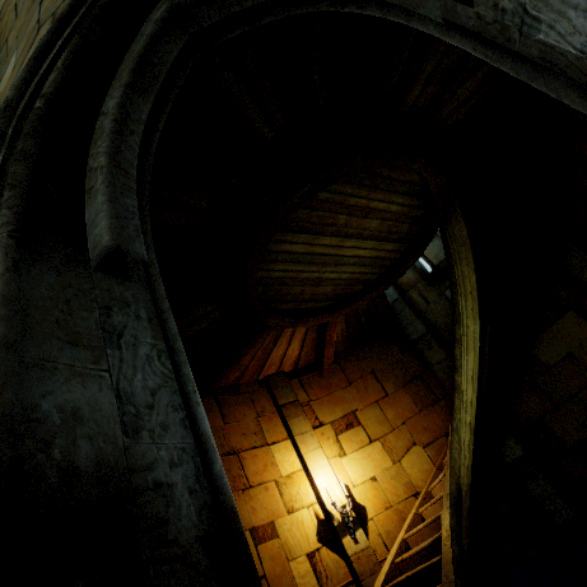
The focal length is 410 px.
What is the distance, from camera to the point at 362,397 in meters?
9.69

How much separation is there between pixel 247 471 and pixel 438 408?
432cm

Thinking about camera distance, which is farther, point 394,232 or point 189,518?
point 394,232

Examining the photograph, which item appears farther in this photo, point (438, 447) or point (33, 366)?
point (438, 447)

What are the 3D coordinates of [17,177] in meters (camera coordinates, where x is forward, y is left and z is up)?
(1.27, 0.90, 0.38)

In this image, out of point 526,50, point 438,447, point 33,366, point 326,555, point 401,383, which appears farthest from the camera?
point 401,383

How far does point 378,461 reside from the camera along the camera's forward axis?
890 cm

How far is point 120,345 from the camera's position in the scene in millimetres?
1216

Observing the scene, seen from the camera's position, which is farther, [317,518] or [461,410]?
[317,518]

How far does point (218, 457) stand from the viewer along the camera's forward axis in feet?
3.91

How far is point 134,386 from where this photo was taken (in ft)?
3.79

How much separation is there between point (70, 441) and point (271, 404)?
860 cm

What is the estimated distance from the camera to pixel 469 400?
6777mm

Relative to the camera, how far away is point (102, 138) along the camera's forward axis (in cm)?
161

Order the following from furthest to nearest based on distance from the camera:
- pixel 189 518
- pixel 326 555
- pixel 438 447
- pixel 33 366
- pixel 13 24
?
pixel 438 447, pixel 326 555, pixel 13 24, pixel 189 518, pixel 33 366

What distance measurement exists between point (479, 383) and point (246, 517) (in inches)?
178

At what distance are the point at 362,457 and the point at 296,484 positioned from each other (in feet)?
5.16

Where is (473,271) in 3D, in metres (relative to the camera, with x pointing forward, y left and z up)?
(6.91, -2.98, 0.38)

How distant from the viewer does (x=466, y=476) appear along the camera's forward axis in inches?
250

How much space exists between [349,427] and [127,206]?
8634 mm

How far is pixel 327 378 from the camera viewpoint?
9967mm

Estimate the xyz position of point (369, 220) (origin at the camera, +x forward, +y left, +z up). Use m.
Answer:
(6.43, -1.20, 1.16)

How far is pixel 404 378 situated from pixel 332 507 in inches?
127
